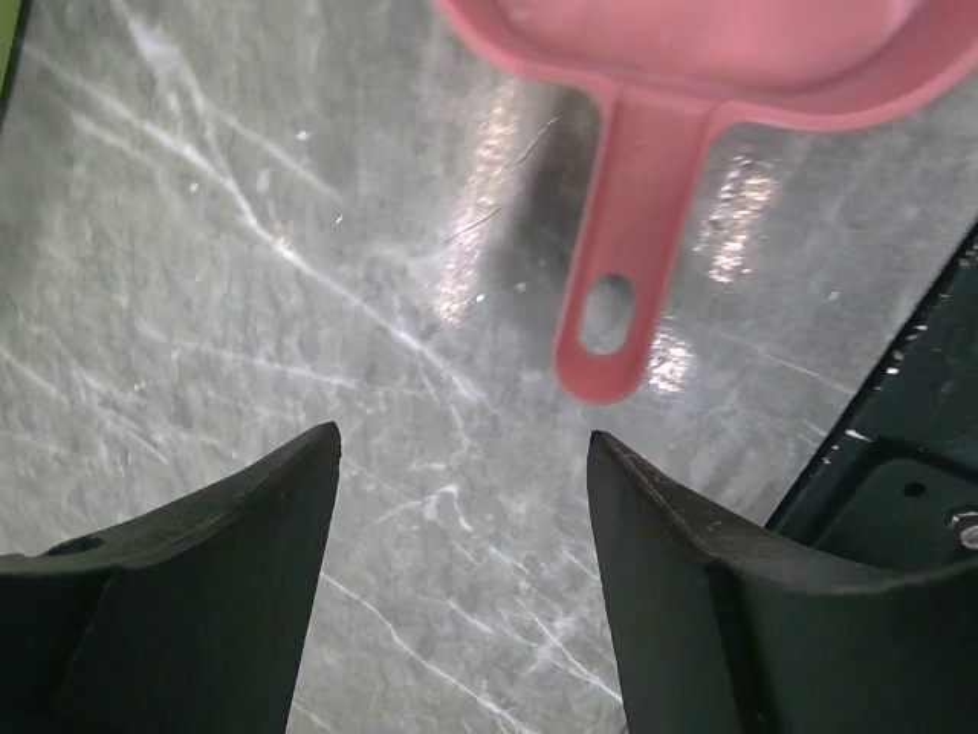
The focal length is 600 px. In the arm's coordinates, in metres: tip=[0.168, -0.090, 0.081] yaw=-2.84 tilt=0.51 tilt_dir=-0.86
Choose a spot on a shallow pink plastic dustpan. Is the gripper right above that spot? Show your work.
Shallow pink plastic dustpan: at (674, 69)
Where the gripper would land: (518, 338)
Gap right in the image: about 0.043 m
Gap up in the image: about 0.087 m
Image right, in the arm's axes = (cos(yaw), sin(yaw)) = (cos(-2.84), sin(-2.84)) = (-0.955, -0.297)
Image up, in the arm's axes = (-sin(yaw), cos(yaw)) = (0.297, -0.955)
Move = gap right * image right + gap up * image up = 0.043 * (-0.955, -0.297) + 0.087 * (0.297, -0.955) = (-0.015, -0.096) m
New position = tip + move = (0.168, -0.090) + (-0.015, -0.096) = (0.153, -0.186) m
Length of the move = sqrt((-0.015)^2 + (-0.096)^2) = 0.097 m
Lined up (within 0.02 m)? 0.097 >= 0.02, so no
